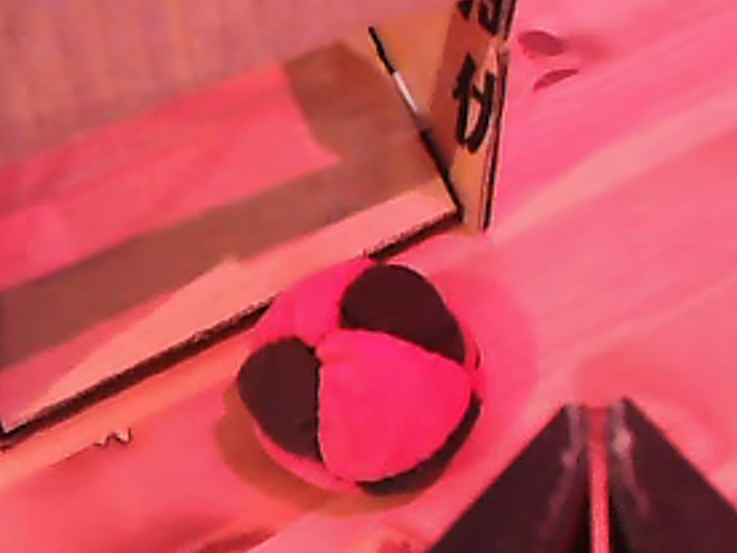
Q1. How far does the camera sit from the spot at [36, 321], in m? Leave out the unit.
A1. 0.32

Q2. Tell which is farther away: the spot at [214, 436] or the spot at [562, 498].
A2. spot at [214, 436]

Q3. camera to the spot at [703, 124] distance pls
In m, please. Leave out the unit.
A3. 0.38

